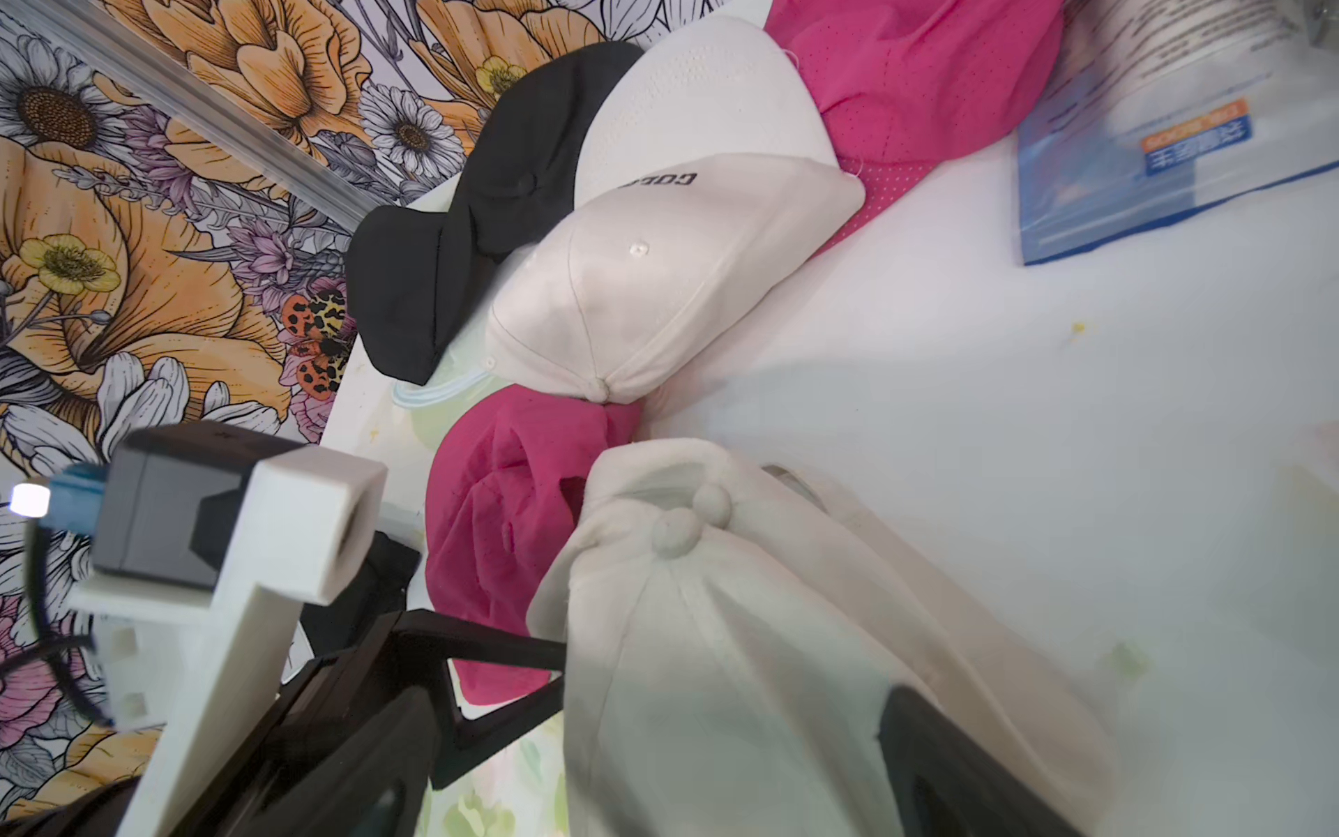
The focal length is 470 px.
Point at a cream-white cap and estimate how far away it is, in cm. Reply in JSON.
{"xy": [662, 259], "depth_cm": 21.9}
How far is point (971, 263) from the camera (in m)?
0.210
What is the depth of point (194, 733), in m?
0.103
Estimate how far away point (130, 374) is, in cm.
49.8
